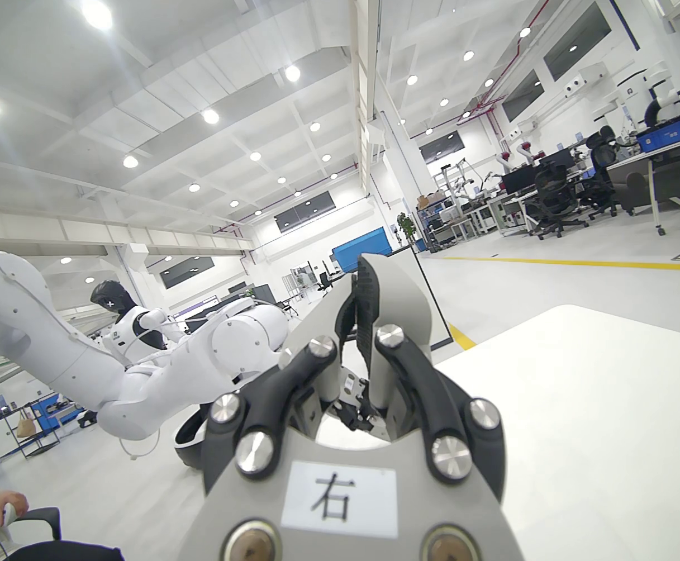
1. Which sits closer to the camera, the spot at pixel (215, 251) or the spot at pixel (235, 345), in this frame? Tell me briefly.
The spot at pixel (235, 345), by the look of it.
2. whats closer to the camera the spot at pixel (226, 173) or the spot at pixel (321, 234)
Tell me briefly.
The spot at pixel (226, 173) is nearer the lens.
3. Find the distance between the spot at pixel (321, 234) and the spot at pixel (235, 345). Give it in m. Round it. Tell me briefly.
It comes to 6.7 m.
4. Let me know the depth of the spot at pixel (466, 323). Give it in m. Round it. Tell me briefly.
The depth is 2.5 m.
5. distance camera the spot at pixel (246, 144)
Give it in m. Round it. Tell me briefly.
Around 5.0 m.
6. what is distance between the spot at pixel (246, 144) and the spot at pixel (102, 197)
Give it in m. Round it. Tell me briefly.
I'd say 2.8 m.
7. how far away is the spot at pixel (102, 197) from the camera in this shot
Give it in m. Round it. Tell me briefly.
Looks like 4.6 m.
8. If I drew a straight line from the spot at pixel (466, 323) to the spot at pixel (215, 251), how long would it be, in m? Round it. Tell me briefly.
6.8 m or so.
